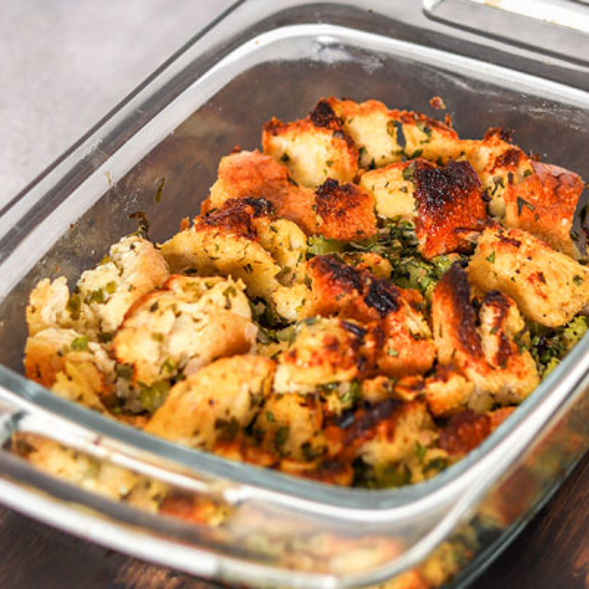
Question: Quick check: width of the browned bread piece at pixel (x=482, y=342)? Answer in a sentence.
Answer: The browned bread piece at pixel (x=482, y=342) is roughly 3.2 centimetres across.

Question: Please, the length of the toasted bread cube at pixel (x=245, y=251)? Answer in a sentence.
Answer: The overall length of the toasted bread cube at pixel (x=245, y=251) works out to 3.7 centimetres.

